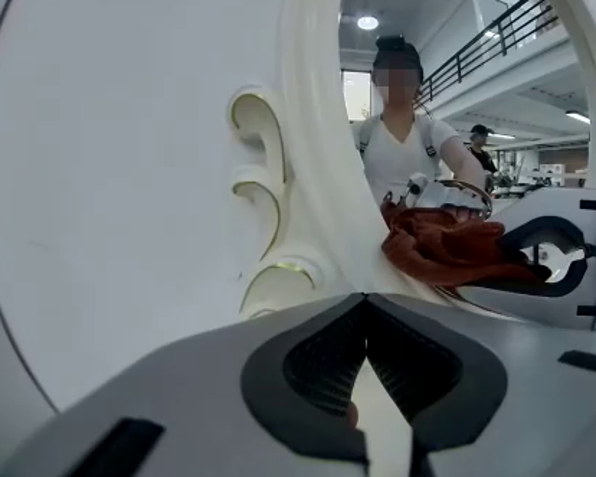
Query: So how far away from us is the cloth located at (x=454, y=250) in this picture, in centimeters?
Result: 12.1 centimeters
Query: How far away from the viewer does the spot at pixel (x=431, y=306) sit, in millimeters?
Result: 88 millimeters
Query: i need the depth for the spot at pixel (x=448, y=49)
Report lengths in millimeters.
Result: 2763 millimeters
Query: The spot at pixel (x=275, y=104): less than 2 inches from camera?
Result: nope
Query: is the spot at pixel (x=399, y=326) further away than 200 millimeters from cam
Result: nope
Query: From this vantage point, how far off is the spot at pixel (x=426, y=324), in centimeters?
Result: 7.3 centimeters
